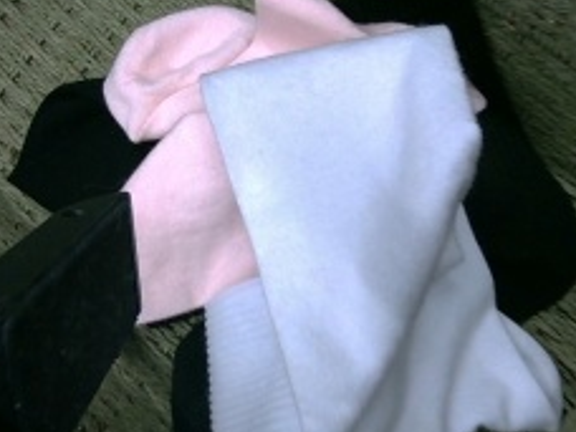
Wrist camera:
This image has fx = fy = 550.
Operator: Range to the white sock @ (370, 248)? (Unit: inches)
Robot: Roughly 6.7 in.
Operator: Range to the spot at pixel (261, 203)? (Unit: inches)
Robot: Roughly 6.9 in.
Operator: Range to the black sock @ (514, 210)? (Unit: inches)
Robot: Roughly 8.0 in.
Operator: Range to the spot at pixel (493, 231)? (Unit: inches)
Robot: Roughly 7.9 in.
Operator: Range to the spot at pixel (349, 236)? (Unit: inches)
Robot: Roughly 6.7 in.
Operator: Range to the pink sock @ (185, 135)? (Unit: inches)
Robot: Roughly 8.1 in.
